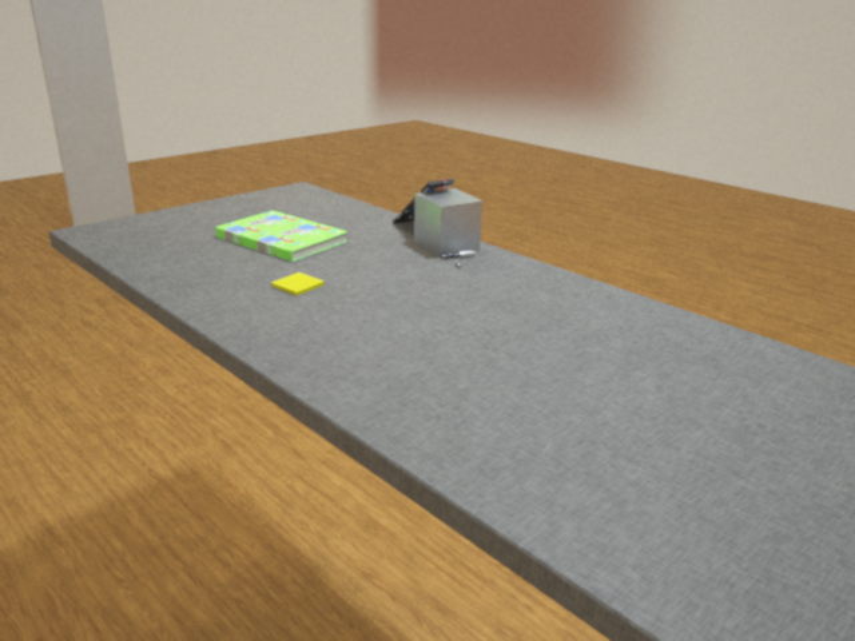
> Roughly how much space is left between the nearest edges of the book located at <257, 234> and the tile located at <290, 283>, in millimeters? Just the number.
64
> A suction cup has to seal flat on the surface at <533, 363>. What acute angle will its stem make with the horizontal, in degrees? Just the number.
90
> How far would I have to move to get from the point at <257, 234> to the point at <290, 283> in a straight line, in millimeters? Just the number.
202
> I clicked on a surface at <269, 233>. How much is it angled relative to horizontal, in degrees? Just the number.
0
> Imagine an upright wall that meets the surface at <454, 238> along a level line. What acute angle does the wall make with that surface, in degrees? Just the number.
0
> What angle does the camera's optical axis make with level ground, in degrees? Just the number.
25
